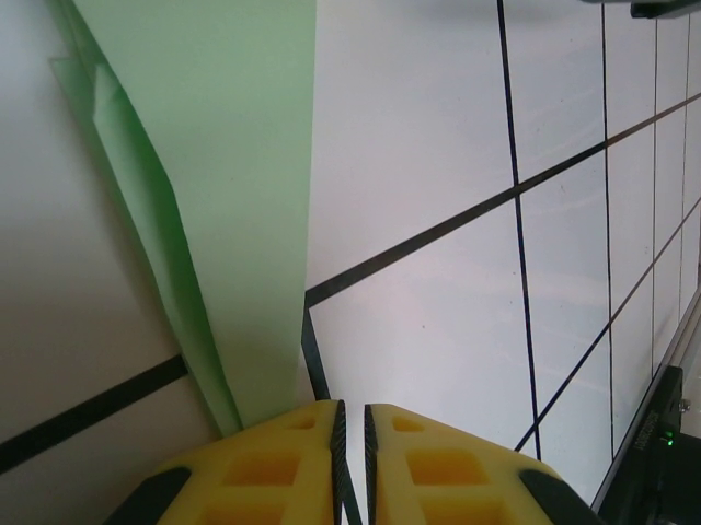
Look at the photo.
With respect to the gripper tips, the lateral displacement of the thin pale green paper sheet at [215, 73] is 0.024 metres left.
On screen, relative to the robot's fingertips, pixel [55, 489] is lower.
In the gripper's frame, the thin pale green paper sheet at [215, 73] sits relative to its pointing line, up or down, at 0.069 metres up.
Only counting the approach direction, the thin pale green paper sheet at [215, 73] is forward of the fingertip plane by 0.010 metres.
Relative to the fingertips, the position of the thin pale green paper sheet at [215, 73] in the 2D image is higher.
